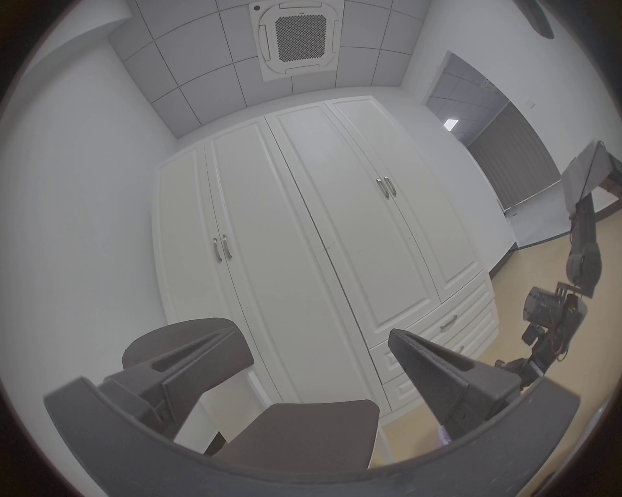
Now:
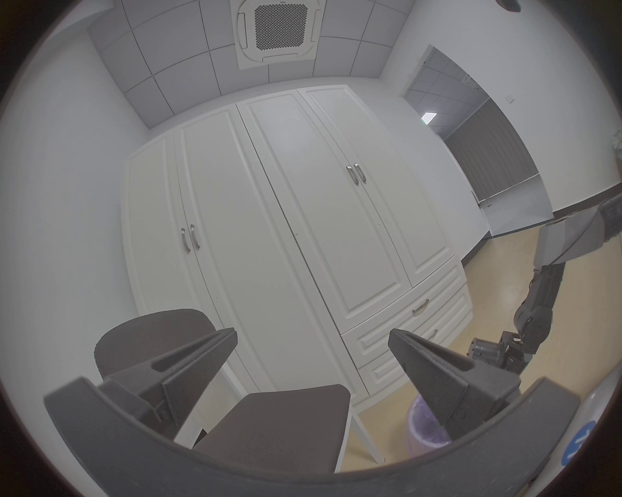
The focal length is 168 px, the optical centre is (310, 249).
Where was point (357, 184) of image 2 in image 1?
[387, 198]
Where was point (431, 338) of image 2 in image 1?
[457, 354]
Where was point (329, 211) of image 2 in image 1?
[360, 224]
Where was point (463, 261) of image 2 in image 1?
[490, 274]
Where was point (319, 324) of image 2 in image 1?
[348, 338]
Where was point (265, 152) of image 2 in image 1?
[296, 165]
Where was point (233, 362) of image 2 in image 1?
[259, 372]
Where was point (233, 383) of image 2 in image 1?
[259, 393]
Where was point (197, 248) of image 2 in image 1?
[229, 257]
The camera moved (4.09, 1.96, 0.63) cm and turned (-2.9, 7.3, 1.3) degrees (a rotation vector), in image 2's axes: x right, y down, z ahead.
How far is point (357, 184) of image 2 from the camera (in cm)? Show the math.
Same point in image 1: (387, 198)
Lens distortion: small
Without the rotation = (387, 198) rotated by (2.9, -7.3, -1.3) degrees = (362, 190)
Shift in y = 190 - 184 = 6 px, too small to triangulate
Depth by eye ~ 74.6 cm
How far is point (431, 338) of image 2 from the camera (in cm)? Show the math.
Same point in image 1: (457, 354)
Lens distortion: too large to triangulate
Depth by eye ~ 67.1 cm
